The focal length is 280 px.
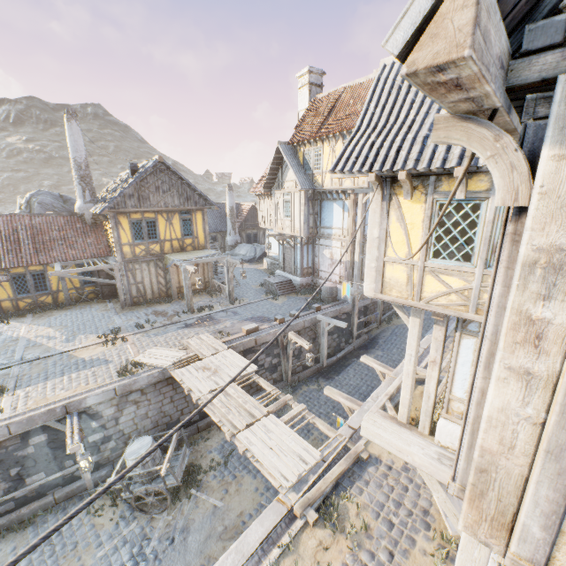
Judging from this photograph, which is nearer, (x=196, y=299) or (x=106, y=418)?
(x=106, y=418)

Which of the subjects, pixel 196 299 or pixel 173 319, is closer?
pixel 173 319

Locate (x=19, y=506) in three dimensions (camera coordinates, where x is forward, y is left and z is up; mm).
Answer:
(9055, 8418, -7145)

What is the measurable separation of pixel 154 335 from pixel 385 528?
1221cm

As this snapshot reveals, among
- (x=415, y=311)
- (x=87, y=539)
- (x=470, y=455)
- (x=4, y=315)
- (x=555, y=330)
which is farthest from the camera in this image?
(x=4, y=315)

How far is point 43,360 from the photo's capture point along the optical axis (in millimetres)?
12117

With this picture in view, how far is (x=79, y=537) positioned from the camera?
860cm

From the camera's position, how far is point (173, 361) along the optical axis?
450 inches

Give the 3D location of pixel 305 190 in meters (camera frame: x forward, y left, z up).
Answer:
(17.89, -1.43, 5.84)

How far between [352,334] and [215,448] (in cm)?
1051

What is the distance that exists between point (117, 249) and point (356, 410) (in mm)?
15824

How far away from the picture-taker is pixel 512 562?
75.6 inches

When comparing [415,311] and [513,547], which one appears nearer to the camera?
[513,547]

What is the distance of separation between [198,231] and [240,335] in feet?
30.8

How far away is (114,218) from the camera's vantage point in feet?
54.1

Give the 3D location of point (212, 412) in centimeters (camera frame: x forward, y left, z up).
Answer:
(878, 218, -402)

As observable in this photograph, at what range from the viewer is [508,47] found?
1401 mm

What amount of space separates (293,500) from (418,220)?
262 inches

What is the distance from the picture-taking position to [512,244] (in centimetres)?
179

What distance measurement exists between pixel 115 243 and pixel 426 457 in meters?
18.4

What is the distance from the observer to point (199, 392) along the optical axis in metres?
9.52

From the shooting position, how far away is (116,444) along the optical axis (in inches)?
417

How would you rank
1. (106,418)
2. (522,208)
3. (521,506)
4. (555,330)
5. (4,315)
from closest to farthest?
1. (555,330)
2. (522,208)
3. (521,506)
4. (106,418)
5. (4,315)
